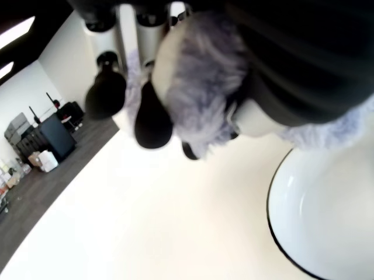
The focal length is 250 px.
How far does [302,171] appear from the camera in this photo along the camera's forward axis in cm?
21.7
